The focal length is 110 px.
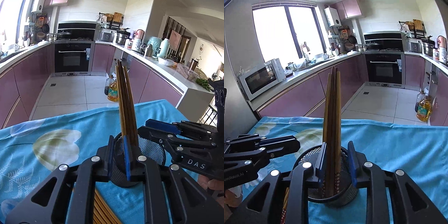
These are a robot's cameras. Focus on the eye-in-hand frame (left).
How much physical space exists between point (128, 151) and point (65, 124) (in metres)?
0.236

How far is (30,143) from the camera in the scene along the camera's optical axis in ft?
0.665

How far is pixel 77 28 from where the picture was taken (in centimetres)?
177.1

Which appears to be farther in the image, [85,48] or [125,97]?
[85,48]

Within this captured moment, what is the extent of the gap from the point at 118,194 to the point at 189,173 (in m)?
0.205

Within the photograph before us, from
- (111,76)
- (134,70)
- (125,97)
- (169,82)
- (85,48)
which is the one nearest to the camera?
(125,97)

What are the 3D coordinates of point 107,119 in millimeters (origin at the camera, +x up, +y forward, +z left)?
(-23, 314, 13)

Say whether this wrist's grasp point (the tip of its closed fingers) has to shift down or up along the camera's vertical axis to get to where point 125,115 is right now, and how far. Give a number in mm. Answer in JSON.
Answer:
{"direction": "up", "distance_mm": 28}

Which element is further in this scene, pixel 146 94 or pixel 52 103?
pixel 52 103

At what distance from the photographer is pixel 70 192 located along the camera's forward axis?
54mm

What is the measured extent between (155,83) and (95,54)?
167.8cm

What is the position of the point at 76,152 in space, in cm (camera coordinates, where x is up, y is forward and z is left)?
(-9.3, 22.5, 8.4)

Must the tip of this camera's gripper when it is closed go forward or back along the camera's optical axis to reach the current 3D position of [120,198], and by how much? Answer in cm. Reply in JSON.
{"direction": "forward", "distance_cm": 2.7}

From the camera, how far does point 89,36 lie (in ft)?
6.488

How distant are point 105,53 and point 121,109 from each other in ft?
7.358

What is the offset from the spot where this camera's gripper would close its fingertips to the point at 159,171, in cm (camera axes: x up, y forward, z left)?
(-1.2, -6.4, -2.8)

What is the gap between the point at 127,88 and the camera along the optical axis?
15.9 centimetres

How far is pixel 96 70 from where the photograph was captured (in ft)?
7.383

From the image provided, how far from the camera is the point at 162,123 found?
0.155 meters

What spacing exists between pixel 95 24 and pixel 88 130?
8.631 feet

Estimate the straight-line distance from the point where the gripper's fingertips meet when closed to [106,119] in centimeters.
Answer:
18.6

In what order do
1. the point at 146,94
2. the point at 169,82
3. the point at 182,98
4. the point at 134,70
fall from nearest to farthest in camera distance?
the point at 182,98
the point at 169,82
the point at 146,94
the point at 134,70

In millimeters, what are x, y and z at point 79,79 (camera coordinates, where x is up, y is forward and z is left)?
(673, 2082, 698)

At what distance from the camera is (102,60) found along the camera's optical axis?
2.119m

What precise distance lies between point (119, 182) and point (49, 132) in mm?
208

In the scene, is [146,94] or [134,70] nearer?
[146,94]

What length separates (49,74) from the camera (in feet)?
6.170
